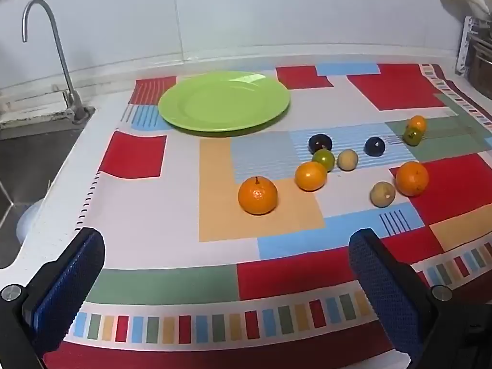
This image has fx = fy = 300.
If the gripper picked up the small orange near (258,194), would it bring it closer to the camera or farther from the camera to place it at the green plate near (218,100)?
farther

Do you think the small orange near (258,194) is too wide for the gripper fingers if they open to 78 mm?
no

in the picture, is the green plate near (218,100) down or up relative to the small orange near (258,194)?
up

